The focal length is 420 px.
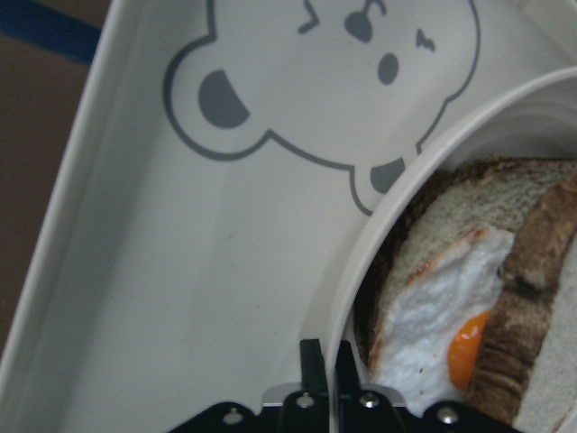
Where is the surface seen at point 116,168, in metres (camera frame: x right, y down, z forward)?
(-0.063, -0.018, 0.152)

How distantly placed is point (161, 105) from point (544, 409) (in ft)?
0.704

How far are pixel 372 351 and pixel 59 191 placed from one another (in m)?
0.130

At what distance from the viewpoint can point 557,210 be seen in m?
0.168

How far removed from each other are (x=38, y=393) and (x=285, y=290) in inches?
4.10

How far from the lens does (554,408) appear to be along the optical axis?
7.84 inches

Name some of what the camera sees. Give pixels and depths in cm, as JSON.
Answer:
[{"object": "fried egg", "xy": [434, 319], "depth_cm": 17.1}]

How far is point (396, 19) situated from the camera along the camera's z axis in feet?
0.589

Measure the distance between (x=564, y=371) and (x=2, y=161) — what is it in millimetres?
251

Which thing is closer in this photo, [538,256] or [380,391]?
[380,391]

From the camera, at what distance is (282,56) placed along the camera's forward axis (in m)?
0.165

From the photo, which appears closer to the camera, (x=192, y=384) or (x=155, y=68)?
(x=155, y=68)

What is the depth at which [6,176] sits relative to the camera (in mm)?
147

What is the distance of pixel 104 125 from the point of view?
5.81 inches

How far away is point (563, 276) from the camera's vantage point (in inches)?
6.93

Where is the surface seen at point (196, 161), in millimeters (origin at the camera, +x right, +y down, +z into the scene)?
(-37, -22, 161)

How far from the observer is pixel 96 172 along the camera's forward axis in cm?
14.9

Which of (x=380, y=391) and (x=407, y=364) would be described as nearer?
(x=380, y=391)
